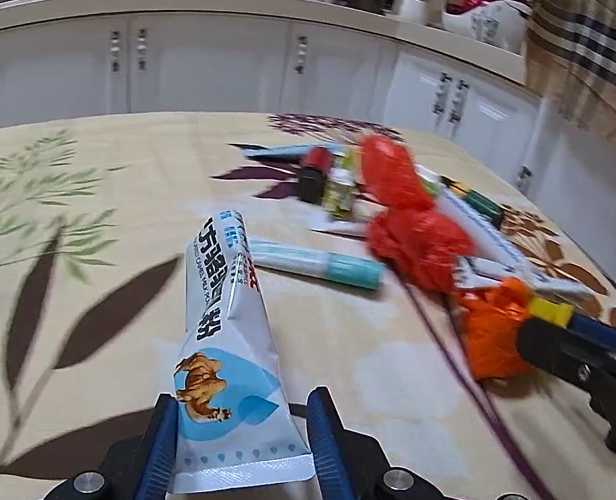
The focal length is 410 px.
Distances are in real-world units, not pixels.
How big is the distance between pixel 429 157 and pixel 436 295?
10.25 inches

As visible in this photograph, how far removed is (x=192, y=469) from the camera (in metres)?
0.095

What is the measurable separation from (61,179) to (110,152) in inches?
2.47

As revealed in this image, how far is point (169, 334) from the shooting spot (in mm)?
164

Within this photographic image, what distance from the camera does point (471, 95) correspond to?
907 millimetres

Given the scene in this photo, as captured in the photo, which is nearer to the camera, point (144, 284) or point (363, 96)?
point (144, 284)

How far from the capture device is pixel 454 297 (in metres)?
0.233

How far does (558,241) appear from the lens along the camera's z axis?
343mm

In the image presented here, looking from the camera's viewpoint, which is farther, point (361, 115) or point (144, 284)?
point (361, 115)

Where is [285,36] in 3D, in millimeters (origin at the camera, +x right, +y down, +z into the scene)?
(-40, -609, 1038)

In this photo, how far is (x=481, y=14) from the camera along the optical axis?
957 millimetres

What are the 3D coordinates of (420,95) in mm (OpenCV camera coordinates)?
(337, -452, 1091)

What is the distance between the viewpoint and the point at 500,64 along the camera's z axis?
30.19 inches

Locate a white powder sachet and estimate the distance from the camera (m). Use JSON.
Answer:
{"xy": [227, 350], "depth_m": 0.113}

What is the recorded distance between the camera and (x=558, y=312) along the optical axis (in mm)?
176

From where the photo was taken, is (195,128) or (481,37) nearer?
(195,128)

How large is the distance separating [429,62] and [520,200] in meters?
0.799

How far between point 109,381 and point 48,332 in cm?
4.2
